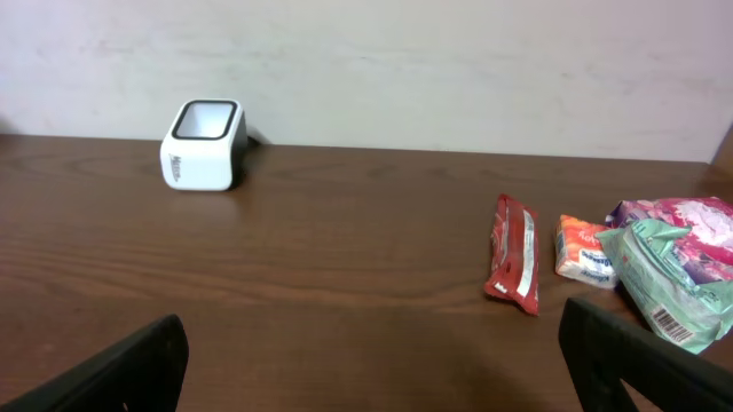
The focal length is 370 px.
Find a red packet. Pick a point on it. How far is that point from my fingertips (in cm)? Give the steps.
Where the fingertips would meet: pixel (362, 340), depth ≈ 9.5 cm
Red packet: pixel (510, 285), depth ≈ 32.0 cm
Ahead = object depth − fingertip depth = 32.0 − 9.5 = 22.5 cm
Right of the fingertips ≈ 12.7 cm
Down from the fingertips ≈ 3.5 cm
Total distance = √(ahead² + right² + down²) = √(22.5² + 12.7² + 3.5²) = 26.1 cm
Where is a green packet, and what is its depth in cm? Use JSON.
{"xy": [685, 308], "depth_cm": 27.1}
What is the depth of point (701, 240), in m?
0.329
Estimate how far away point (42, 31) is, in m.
0.540
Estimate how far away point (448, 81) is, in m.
0.558
